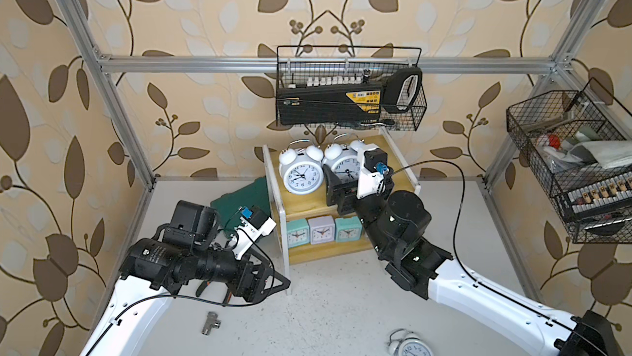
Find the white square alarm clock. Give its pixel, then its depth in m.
(321, 229), 0.847 m
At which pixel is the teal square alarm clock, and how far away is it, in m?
(297, 230), 0.837 m
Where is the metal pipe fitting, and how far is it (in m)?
(212, 321), 0.898 m
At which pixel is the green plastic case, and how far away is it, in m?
(225, 208), 1.110 m
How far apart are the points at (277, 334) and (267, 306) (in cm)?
8.0
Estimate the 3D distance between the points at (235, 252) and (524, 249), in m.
0.929
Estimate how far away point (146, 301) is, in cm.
44.8
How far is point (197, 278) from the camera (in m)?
0.576
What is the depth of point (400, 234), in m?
0.556
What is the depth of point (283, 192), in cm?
71.4
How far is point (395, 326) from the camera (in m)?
0.910
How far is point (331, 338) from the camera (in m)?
0.891
